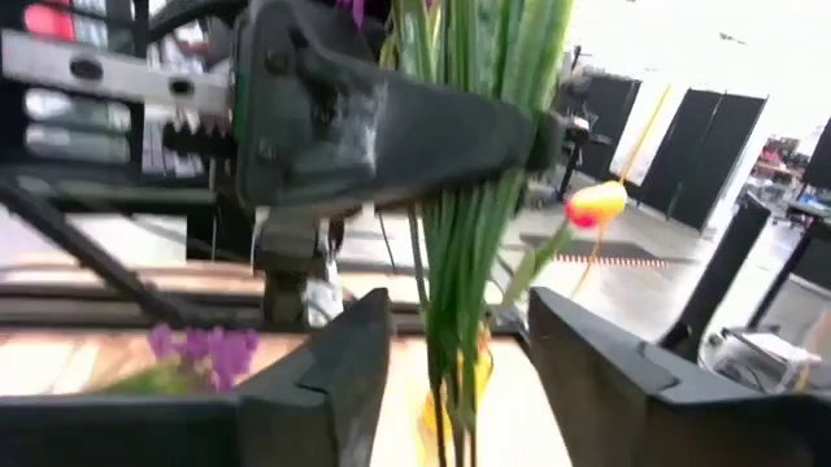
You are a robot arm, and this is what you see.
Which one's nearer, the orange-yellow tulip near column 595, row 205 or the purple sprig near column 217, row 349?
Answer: The orange-yellow tulip.
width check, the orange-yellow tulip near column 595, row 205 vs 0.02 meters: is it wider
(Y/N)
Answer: Y.
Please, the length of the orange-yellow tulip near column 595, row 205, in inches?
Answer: 1.9 inches.
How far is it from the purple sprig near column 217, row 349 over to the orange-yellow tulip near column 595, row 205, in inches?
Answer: 16.4 inches.
